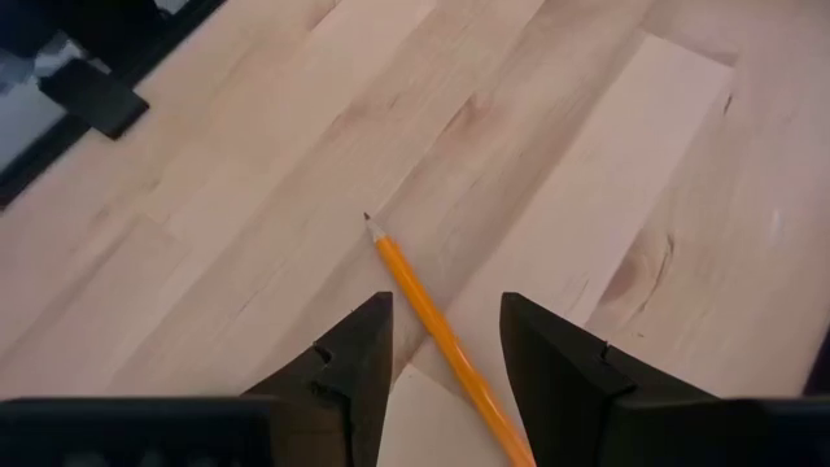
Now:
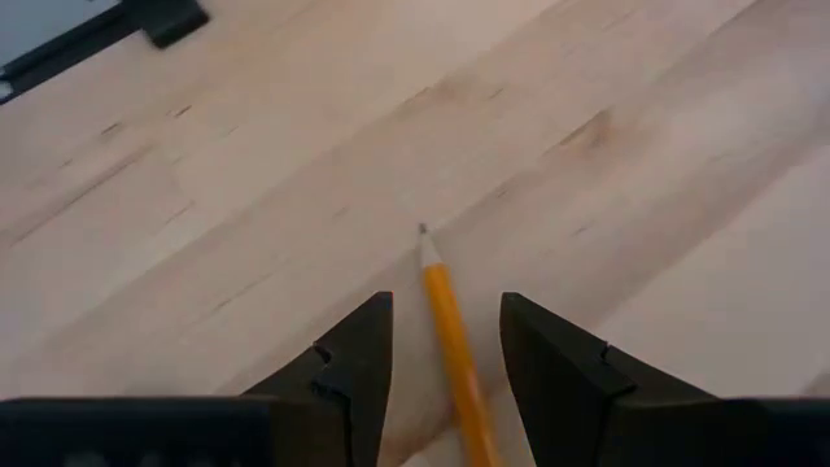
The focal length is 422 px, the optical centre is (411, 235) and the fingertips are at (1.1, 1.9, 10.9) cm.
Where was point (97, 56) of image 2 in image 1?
[63, 160]
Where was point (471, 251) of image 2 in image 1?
[405, 222]
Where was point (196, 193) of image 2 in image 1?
[189, 241]
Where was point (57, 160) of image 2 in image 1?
[64, 249]
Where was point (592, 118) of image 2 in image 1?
[463, 105]
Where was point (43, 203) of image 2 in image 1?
[66, 285]
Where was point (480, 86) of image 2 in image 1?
[381, 100]
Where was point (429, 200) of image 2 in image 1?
[366, 195]
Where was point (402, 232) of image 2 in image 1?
[353, 224]
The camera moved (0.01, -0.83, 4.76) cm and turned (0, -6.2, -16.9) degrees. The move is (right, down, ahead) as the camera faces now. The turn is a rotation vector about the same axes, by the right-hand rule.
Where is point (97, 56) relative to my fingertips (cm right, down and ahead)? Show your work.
Same point in image 1: (63, 160)
Lens distortion: small
Corrected for the turn = (63, 160) rotated by (0, 6.2, 16.9) degrees = (166, 81)
Disparity in x = 166 - 97 = 69 px
Pixels from centre = 166 - 411 = -245 px
Depth = (focal length × move right - pixels from centre × move ahead) / disparity = (422 × 0.01 - (-245) × 4.76) / 69 = (4.22 - (-1166.2)) / 69 = 1170.42 / 69 = 17.0 cm
Right of the camera ≈ -12.8 cm
Down from the camera ≈ -7.3 cm
From the fingertips = (right, down, depth) - fingertips = (-12.8, -7.3, 17.0) - (1.1, 1.9, 10.9) = (-13.9, -9.2, 6.1) cm
Would closing now pinch that exact spot? no
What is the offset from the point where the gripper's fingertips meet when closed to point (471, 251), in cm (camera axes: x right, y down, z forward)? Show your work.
Same point in image 1: (405, 222)
Lens distortion: small
Corrected for the turn = (405, 222) rotated by (0, 6.2, 16.9) degrees = (454, 227)
Disparity in y = 227 - 251 = -24 px
Pixels from centre = 227 - 235 = -8 px
Depth = (focal length × move down - pixels from centre × move ahead) / disparity = (422 × (-0.83) - (-8) × 4.76) / (-24) = (-350.26 - (-38.08)) / (-24) = -312.18 / (-24) = 13.0 cm
Right of the camera = (x - centre x) × depth / focal length = (471 - 411) × 13.0 / 422 = 1.8 cm
Down from the camera = (y - centre y) × depth / focal length = (251 - 235) × 13.0 / 422 = 0.5 cm
From the fingertips = (right, down, depth) - fingertips = (1.8, 0.5, 13.0) - (1.1, 1.9, 10.9) = (0.7, -1.4, 2.1) cm
Would closing now pinch that exact spot? no
